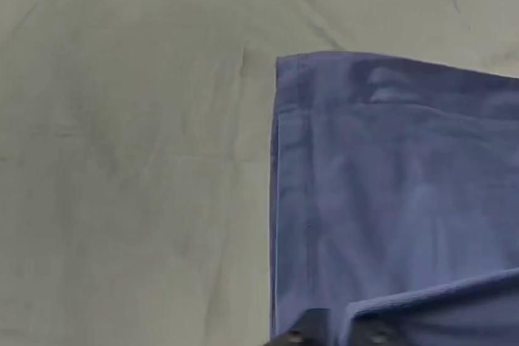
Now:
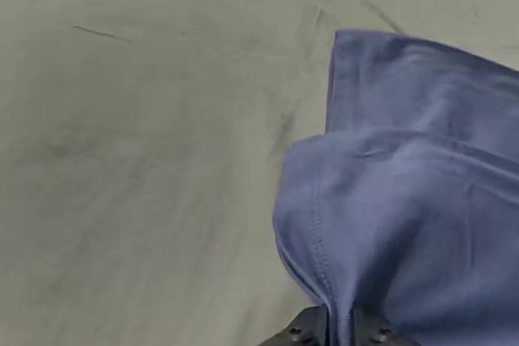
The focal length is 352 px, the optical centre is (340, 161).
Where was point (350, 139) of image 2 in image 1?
out of view
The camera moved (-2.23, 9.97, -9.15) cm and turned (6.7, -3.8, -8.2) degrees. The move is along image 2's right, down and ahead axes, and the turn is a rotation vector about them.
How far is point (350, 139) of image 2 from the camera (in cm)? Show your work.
In image 1: out of view, so can't triangulate
Depth ≈ 20.3 cm
